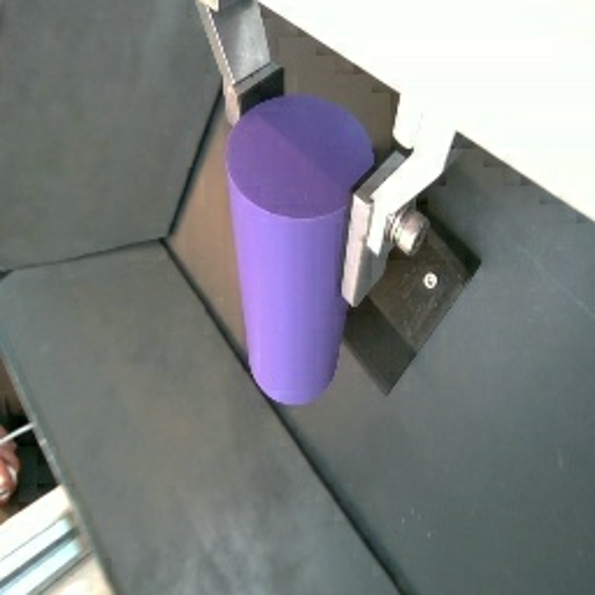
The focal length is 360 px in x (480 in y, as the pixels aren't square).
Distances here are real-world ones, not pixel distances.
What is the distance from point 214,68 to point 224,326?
0.216 metres

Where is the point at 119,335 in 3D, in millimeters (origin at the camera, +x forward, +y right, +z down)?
(434, -206, 35)

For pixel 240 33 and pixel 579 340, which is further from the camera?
pixel 579 340

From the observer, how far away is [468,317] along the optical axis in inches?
11.65

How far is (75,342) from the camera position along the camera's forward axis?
431mm

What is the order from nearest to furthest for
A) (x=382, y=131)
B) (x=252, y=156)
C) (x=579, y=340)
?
1. (x=252, y=156)
2. (x=579, y=340)
3. (x=382, y=131)

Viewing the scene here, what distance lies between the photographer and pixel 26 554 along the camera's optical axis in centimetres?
38.4

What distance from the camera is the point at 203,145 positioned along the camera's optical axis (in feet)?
1.386

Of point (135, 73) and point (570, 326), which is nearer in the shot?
point (570, 326)

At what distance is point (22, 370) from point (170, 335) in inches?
6.87

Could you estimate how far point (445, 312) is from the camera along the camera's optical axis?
299 millimetres

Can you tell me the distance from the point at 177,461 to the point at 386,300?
25.2cm

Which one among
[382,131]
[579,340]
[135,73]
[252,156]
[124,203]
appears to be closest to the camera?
[252,156]

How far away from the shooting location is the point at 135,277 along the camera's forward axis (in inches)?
18.08

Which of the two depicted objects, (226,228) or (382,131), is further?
(226,228)

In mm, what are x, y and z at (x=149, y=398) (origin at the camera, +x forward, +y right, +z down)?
(409, -160, 86)

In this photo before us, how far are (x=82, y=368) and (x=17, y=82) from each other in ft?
0.779

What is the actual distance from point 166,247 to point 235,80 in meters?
0.379

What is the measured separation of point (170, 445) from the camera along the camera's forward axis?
393 millimetres

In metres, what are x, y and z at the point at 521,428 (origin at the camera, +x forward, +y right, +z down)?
(0.285, 0.183, 0.078)

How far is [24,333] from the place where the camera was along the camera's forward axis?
1.428ft

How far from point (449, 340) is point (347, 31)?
0.880ft

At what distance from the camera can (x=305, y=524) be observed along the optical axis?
367 millimetres
